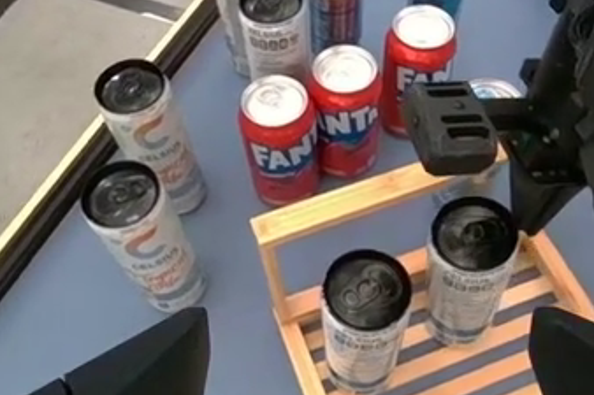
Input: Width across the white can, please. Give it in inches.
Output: 2.1
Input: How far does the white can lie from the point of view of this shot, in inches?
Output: 13.8
